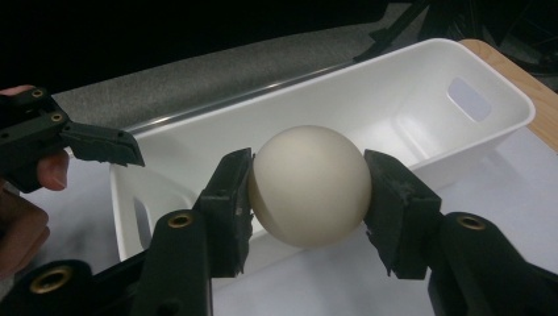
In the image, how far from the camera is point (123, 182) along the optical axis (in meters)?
0.182

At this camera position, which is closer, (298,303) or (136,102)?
(298,303)

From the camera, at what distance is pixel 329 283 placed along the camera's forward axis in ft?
0.742

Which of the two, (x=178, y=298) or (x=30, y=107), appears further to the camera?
(x=30, y=107)

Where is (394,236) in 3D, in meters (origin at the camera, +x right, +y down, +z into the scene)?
(0.031, 0.021, 0.076)

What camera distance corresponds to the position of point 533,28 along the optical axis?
1133 mm

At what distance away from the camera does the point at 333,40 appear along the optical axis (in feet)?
4.524

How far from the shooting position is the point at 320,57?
51.99 inches

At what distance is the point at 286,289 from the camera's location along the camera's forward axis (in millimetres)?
226

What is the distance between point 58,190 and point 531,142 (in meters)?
0.407

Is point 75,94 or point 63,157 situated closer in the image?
point 63,157

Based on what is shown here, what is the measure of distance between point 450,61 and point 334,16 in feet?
3.536

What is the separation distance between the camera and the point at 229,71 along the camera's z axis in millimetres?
1292

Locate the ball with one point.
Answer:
(309,184)

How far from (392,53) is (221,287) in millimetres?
231

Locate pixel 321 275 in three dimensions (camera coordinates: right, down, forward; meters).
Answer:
(0.035, 0.095, 0.230)

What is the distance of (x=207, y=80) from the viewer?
4.161 ft

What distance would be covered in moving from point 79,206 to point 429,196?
312 millimetres

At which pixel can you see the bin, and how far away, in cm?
(421,105), 28.3 cm
